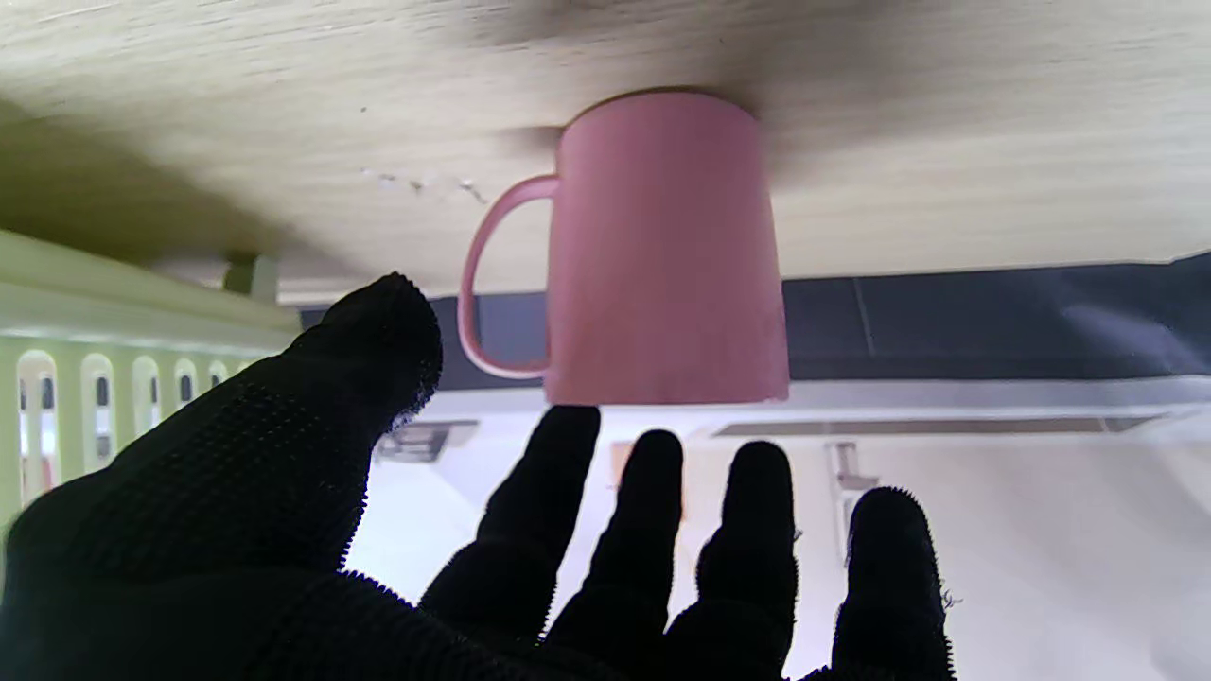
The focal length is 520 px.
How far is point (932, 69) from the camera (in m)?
0.14
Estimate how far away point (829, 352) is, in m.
0.47
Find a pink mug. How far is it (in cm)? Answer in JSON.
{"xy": [666, 318], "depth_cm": 13.3}
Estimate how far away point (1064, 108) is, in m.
0.16
